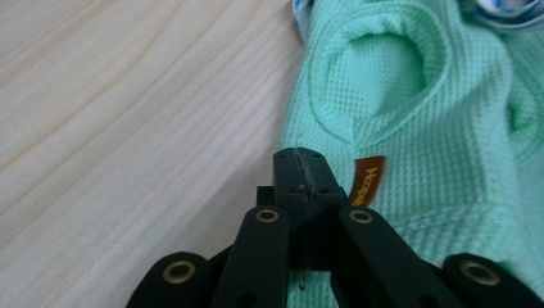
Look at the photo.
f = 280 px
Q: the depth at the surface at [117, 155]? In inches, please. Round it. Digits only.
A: 5
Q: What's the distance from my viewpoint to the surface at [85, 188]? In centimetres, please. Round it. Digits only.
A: 11
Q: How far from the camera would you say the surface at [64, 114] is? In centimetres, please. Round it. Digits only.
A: 12
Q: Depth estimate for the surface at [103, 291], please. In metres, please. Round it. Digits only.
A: 0.10
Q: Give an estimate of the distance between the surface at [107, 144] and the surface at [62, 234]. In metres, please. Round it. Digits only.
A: 0.04
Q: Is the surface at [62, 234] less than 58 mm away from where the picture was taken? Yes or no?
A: No.
